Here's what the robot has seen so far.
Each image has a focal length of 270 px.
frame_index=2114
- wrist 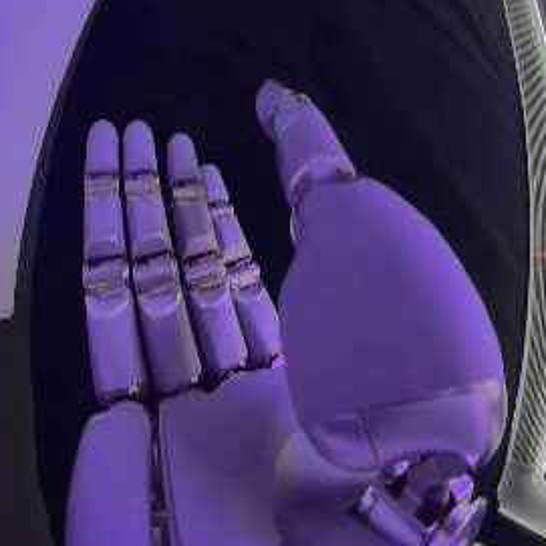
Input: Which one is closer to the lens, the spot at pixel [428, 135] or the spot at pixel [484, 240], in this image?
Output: the spot at pixel [428, 135]
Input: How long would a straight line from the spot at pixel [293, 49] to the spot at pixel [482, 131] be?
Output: 907 mm
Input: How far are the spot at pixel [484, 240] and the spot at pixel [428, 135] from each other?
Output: 448 mm
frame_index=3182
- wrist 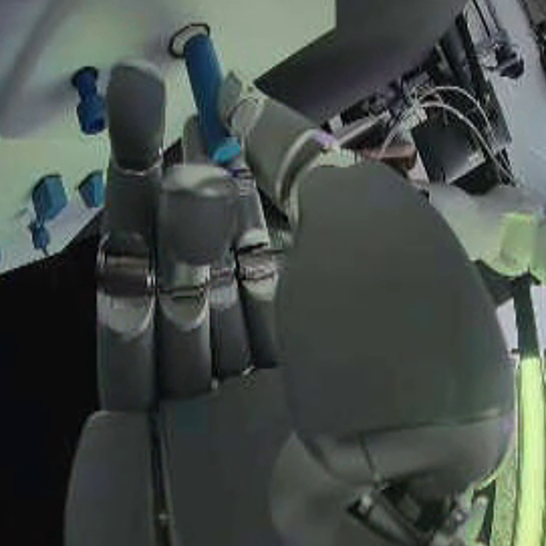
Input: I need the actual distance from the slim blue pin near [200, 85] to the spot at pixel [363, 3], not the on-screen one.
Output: 153 mm
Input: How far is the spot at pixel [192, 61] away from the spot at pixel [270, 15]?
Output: 59 mm
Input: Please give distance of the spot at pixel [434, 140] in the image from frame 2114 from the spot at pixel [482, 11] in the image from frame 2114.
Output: 1027 mm
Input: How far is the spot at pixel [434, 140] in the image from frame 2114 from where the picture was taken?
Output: 755 mm
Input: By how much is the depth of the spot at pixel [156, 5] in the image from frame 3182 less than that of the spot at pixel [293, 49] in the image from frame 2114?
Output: 491 mm
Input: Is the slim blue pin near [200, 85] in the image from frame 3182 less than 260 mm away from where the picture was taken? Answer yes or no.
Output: yes
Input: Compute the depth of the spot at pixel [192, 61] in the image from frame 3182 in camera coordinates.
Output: 106 mm
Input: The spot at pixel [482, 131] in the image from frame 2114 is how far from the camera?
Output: 874 mm
